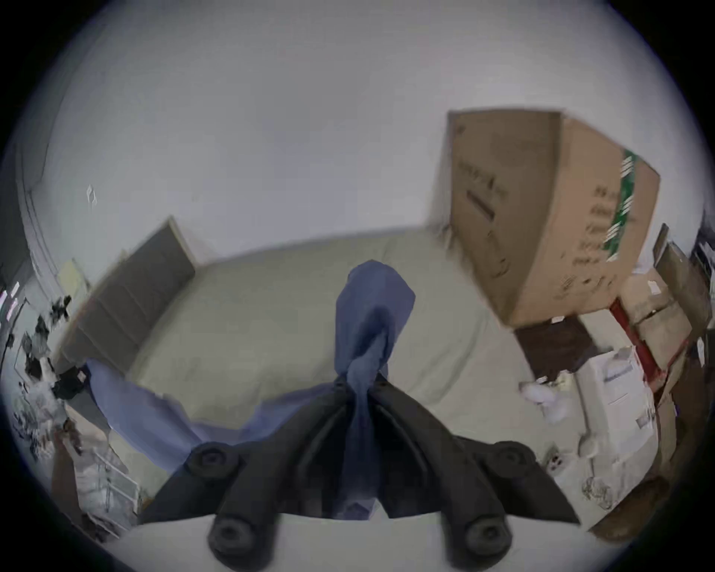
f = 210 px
the surface at (277,365) z distance from camera (cm) ... 53
lens-to-surface at (219,305) distance (cm) ... 81
closest between the surface at (473,121) and the surface at (364,161) ... surface at (473,121)
distance camera to the surface at (301,372) (cm) ... 50
sensor-to-surface at (241,356) distance (cm) ... 58
range to the surface at (415,458) (cm) ... 5
